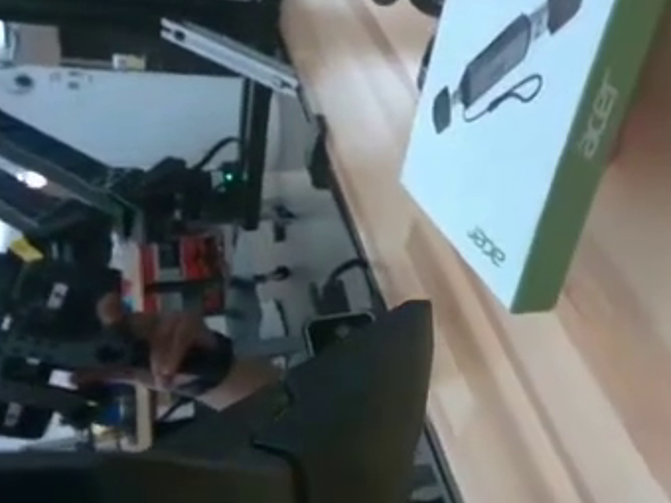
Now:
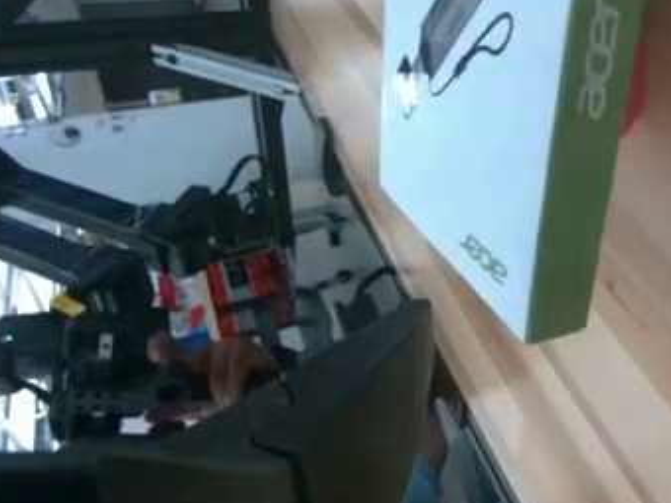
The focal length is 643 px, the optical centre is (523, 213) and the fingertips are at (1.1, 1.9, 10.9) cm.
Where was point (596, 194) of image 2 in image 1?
[581, 210]
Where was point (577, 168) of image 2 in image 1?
[570, 190]
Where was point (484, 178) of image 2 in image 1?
[498, 186]
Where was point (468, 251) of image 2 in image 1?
[474, 240]
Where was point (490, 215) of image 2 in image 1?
[494, 213]
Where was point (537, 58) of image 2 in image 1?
[556, 111]
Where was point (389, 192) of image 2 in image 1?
[406, 188]
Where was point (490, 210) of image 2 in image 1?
[495, 210]
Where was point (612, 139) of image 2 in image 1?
[598, 173]
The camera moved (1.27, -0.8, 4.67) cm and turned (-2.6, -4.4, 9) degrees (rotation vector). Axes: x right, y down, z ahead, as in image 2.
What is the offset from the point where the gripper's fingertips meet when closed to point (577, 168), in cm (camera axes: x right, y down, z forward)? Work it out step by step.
In image 1: (570, 190)
Lens distortion: small
With the camera's turn undone = (570, 190) rotated by (2.6, 4.4, -9) degrees = (613, 149)
Disparity in x = 613 - 577 = 36 px
Pixels from centre = 613 - 523 = 90 px
Depth = (focal length * move right - pixels from centre * move ahead) / disparity = (643 * 1.27 - 90 * 4.67) / 36 = (816.61 - 420.3) / 36 = 396.31 / 36 = 11.0 cm
Right of the camera = (x - centre x) * depth / focal length = (577 - 523) * 11.0 / 643 = 0.9 cm
Down from the camera = (y - centre y) * depth / focal length = (168 - 213) * 11.0 / 643 = -0.8 cm
Offset = (right, down, depth) - fingertips = (0.9, -0.8, 11.0) - (1.1, 1.9, 10.9) = (-0.2, -2.7, 0.1) cm
Between the fingers? no
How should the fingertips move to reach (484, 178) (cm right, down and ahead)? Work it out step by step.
In image 1: (498, 186)
Lens distortion: small
With the camera's turn undone = (498, 186) rotated by (2.6, 4.4, -9) degrees = (541, 157)
Disparity in x = 541 - 484 = 57 px
Pixels from centre = 541 - 523 = 18 px
Depth = (focal length * move right - pixels from centre * move ahead) / disparity = (643 * 1.27 - 18 * 4.67) / 57 = (816.61 - 84.06) / 57 = 732.55 / 57 = 12.9 cm
Right of the camera = (x - centre x) * depth / focal length = (484 - 523) * 12.9 / 643 = -0.8 cm
Down from the camera = (y - centre y) * depth / focal length = (178 - 213) * 12.9 / 643 = -0.7 cm
Offset = (right, down, depth) - fingertips = (-0.8, -0.7, 12.9) - (1.1, 1.9, 10.9) = (-1.9, -2.6, 2.0) cm
Between the fingers? no
